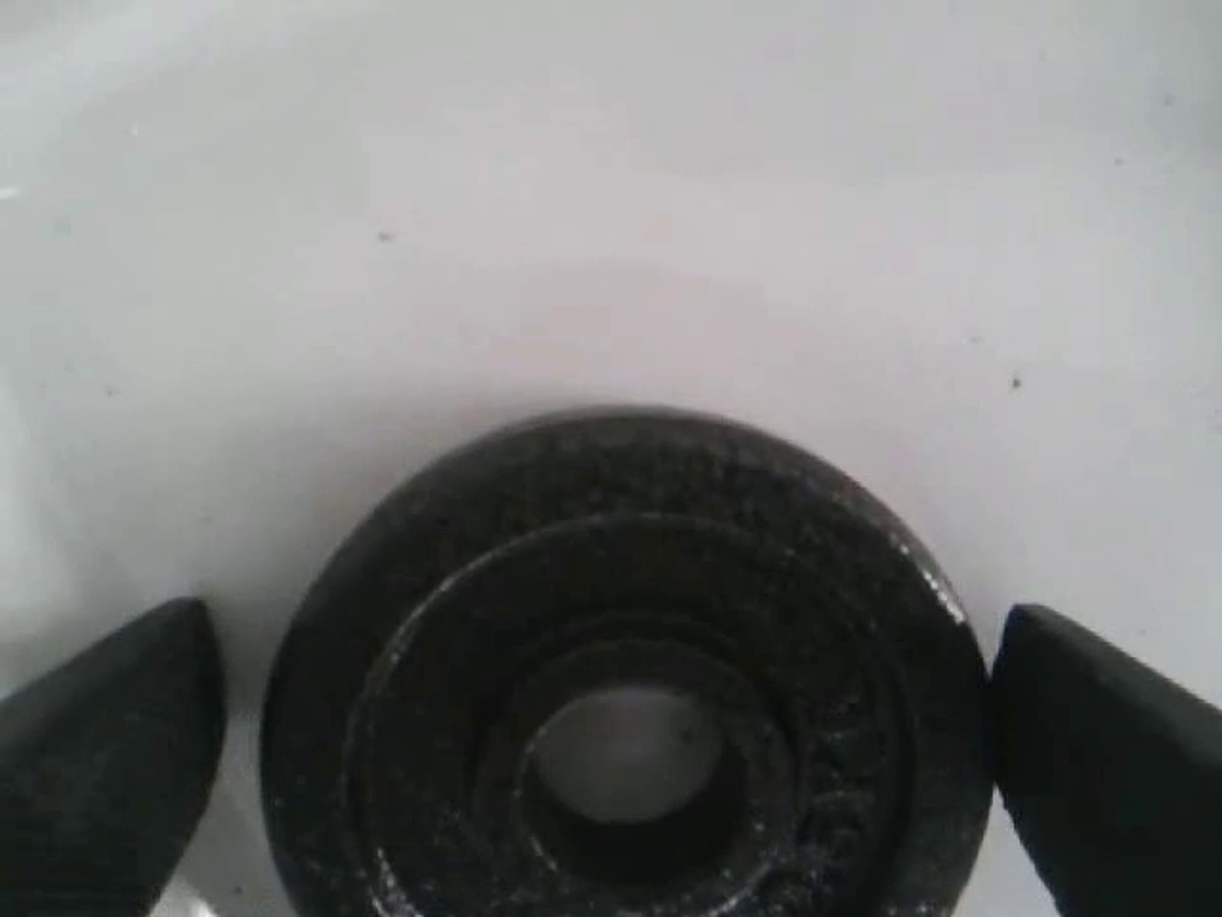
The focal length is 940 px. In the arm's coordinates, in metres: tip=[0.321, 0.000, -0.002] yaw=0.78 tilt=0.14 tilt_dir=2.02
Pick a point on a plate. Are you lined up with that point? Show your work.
Plate: pixel (631, 709)
Where the gripper would land: (604, 668)
Gap right in the picture: about 0.004 m
Gap up in the picture: about -0.007 m
Picture right, in the arm's axes = (cos(yaw), sin(yaw)) = (cos(0.78), sin(0.78)) = (0.711, 0.703)
Picture up, in the arm's axes = (-sin(yaw), cos(yaw)) = (-0.703, 0.711)
Move = gap right * picture right + gap up * picture up = 0.004 * (0.711, 0.703) + (-0.007) * (-0.703, 0.711) = (0.008, -0.002) m
Goal = tip + move = (0.321, 0.000) + (0.008, -0.002) = (0.329, -0.002) m
Distance to move = sqrt(0.008^2 + (-0.002)^2) = 0.008 m
Lined up (within 0.02 m)? 0.008 < 0.02, so yes
